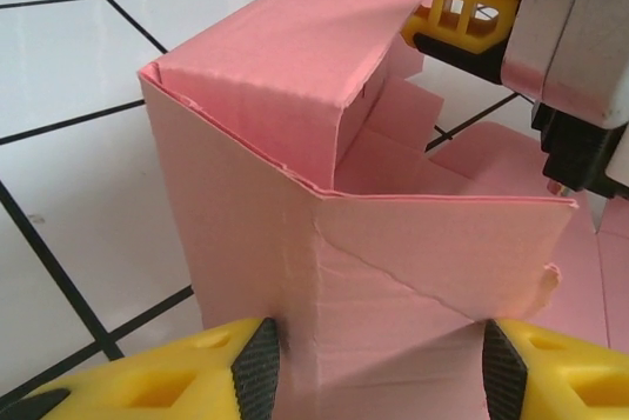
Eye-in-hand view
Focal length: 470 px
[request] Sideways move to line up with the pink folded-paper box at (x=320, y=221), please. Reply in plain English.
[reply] 0.009 meters left, more or less.
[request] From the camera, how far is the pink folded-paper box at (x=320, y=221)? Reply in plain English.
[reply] Somewhere near 0.070 meters.
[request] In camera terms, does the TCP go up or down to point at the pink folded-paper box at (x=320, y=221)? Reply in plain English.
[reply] That's a move up.
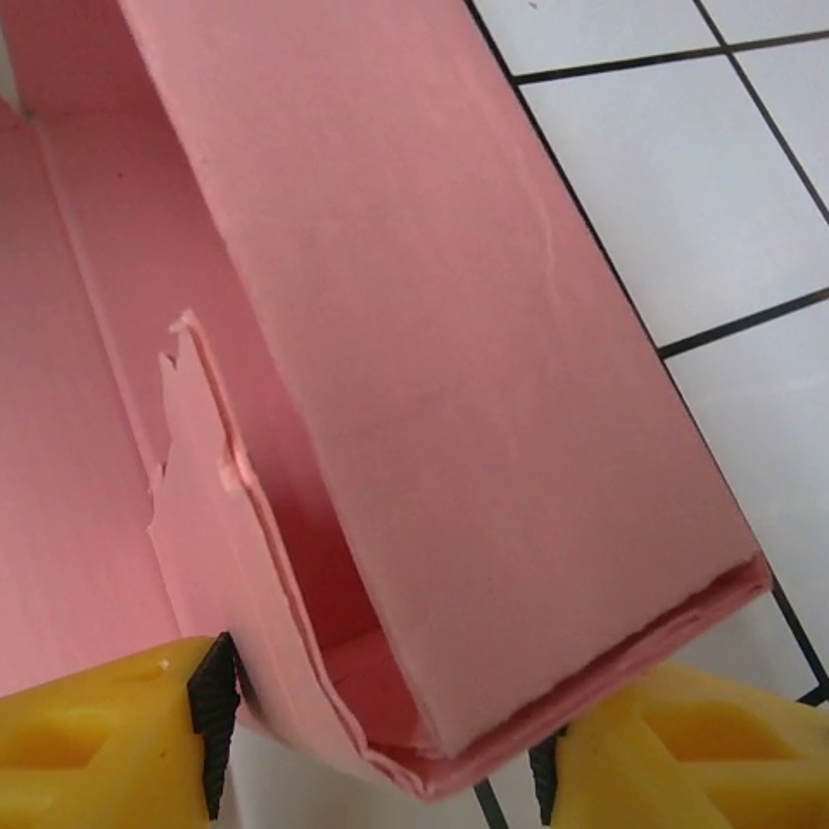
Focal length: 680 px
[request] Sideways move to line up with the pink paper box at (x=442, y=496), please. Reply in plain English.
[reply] 0.005 meters right, more or less.
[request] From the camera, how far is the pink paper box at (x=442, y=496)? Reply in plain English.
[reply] Somewhere near 0.059 meters.
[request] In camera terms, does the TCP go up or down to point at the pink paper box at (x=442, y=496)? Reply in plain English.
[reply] That's a move up.
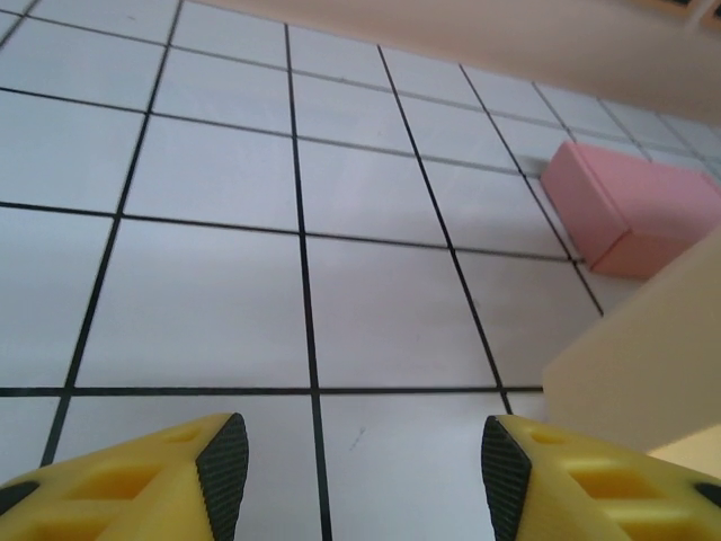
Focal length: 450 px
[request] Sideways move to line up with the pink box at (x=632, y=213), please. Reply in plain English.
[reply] 0.189 meters right, more or less.
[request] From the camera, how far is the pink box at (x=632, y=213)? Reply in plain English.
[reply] Somewhere near 0.308 meters.
